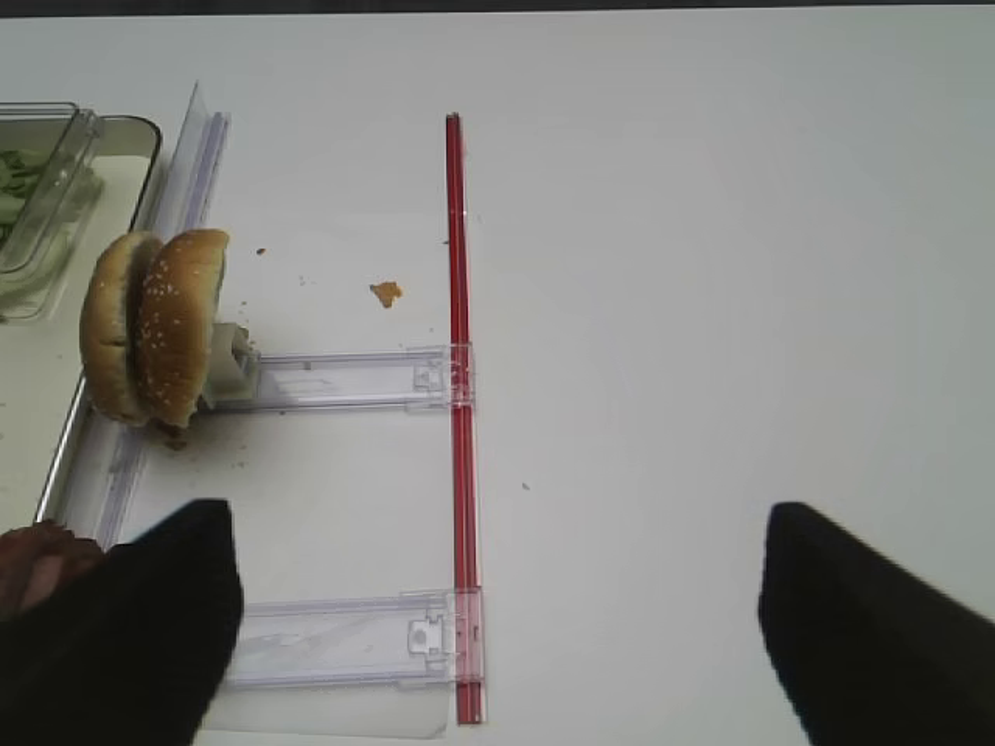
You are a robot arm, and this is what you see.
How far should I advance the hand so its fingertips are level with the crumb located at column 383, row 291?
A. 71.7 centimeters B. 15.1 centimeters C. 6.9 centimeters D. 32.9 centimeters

D

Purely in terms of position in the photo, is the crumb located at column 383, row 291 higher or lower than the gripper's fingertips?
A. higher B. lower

A

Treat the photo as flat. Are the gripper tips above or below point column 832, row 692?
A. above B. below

A

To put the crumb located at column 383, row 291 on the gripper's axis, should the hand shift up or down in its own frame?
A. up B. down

B

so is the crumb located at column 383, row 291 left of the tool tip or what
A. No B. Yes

B

